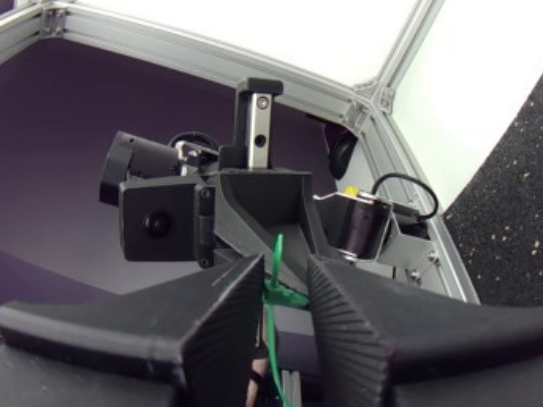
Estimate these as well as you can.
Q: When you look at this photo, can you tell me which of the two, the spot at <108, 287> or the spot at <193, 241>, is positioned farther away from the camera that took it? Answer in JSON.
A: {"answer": "spot at <108, 287>"}
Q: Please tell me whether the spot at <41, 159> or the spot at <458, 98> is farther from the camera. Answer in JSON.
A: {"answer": "spot at <41, 159>"}
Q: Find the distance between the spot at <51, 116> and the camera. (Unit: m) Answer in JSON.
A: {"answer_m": 1.659}
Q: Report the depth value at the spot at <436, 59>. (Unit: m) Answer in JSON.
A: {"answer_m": 0.572}
